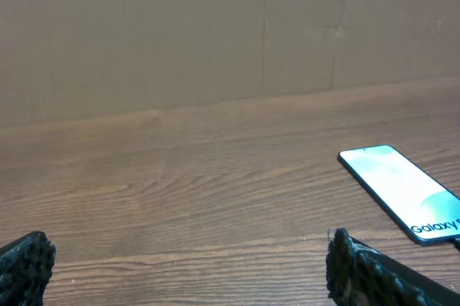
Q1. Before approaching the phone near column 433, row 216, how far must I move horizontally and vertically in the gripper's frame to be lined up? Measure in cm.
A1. right 24.1, then down 12.0

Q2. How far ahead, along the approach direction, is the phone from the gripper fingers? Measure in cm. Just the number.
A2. 15.9

